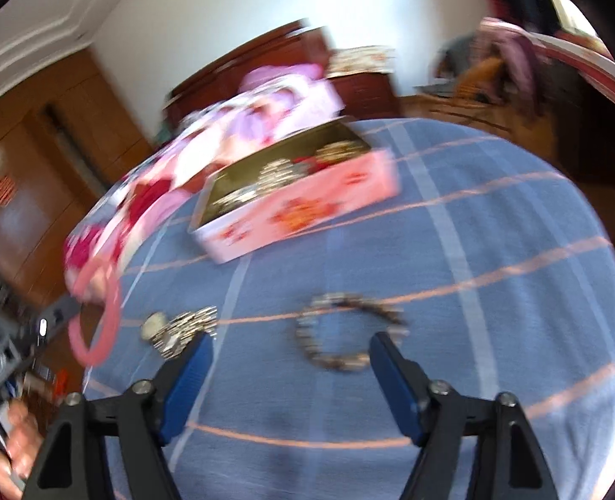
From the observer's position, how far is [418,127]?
30.1 centimetres

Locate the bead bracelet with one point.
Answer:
(348,335)

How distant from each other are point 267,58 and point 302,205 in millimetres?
2367

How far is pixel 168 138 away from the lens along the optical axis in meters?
2.65

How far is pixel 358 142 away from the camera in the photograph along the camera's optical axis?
0.29 m

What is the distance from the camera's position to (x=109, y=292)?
0.12 meters

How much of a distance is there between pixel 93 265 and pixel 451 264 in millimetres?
262

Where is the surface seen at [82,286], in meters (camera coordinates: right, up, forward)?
(-0.175, -0.025, 0.144)

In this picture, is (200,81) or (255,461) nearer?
(255,461)

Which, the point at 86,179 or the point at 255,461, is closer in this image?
the point at 255,461

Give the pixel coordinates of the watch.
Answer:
[156,324]

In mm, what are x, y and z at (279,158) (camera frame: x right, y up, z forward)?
(-39, 131, 353)

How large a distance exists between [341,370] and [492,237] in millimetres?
144

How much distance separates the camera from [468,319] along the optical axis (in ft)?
0.42

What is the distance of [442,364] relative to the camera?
11.6cm

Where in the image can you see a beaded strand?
[190,328]

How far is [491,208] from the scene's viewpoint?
17.2 cm

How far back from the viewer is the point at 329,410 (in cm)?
12.3

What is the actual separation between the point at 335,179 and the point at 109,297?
199 mm

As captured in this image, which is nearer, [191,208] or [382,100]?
[191,208]
